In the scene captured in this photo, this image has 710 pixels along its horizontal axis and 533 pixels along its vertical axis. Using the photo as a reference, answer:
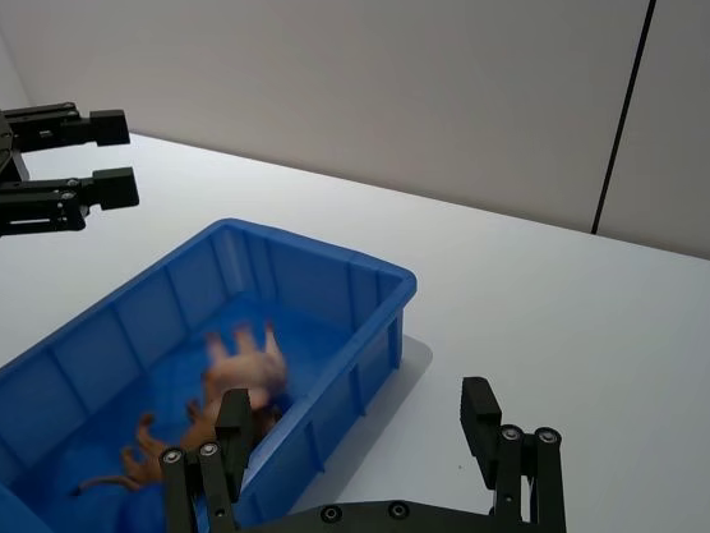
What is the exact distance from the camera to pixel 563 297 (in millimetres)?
413

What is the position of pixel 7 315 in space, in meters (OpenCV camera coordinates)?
(-0.313, 0.044, 0.439)

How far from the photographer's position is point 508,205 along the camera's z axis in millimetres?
521

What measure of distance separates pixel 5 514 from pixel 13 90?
2.879ft

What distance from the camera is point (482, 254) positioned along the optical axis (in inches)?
18.32

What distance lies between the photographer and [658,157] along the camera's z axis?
42.7 centimetres

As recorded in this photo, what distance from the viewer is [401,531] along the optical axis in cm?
10.8

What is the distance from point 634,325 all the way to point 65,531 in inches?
15.84

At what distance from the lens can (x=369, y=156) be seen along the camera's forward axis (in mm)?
576

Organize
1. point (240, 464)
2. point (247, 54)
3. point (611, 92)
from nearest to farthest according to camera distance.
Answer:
1. point (240, 464)
2. point (611, 92)
3. point (247, 54)

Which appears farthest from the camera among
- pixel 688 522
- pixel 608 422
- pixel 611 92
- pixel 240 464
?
pixel 611 92

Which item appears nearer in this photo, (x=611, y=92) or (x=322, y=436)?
(x=322, y=436)

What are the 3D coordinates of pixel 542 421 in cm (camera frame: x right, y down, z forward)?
(11.8, 9.8, 31.9)

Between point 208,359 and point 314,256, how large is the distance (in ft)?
0.366

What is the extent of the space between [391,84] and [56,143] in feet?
1.106

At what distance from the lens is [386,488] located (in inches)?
11.27

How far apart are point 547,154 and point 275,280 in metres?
0.278

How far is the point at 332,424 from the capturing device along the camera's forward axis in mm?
292

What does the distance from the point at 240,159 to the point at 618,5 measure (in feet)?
1.470

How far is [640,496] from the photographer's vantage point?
10.86 inches

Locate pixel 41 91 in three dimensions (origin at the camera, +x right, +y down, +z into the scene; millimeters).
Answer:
(-546, -305, 856)

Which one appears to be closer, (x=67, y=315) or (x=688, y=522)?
(x=688, y=522)

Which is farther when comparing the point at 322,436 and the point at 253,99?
the point at 253,99
